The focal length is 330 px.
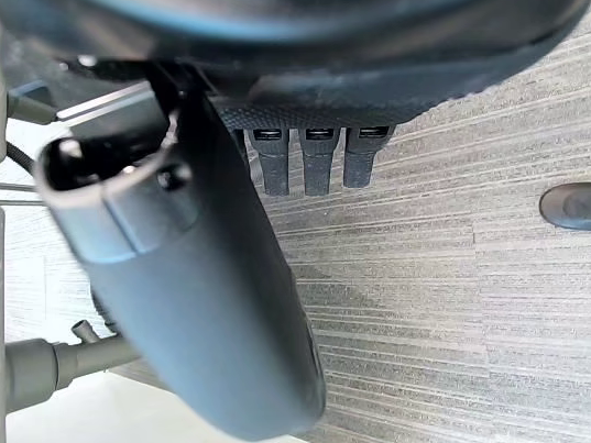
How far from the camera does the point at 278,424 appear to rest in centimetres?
7.5

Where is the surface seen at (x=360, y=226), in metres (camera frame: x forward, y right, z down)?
(0.698, 0.134, 0.011)

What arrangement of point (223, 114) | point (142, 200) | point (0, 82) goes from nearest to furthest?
1. point (142, 200)
2. point (223, 114)
3. point (0, 82)

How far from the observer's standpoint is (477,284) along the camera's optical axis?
574mm

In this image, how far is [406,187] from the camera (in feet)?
2.109

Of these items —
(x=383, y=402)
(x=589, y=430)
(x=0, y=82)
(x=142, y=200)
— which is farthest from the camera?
(x=383, y=402)

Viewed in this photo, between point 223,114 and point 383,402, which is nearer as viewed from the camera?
point 223,114

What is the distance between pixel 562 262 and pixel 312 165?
21.21 inches

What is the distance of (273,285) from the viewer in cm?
6.5

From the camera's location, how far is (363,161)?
0.152 m

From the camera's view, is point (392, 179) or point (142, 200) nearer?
point (142, 200)

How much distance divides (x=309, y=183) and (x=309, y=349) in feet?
0.347

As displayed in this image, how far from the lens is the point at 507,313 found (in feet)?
1.801

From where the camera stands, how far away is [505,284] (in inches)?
21.65

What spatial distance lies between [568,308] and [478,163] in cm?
26.1

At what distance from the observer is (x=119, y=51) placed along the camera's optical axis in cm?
4.5

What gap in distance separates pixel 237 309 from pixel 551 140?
625mm

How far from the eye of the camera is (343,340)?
2.361 ft

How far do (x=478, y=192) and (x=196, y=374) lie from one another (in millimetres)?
612

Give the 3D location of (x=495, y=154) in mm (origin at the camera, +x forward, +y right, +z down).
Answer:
(557, 333, -112)

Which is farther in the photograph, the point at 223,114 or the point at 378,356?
the point at 378,356

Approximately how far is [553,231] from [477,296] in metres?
0.154

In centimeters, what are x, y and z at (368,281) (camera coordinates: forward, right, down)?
(68.8, 14.8, 12.5)
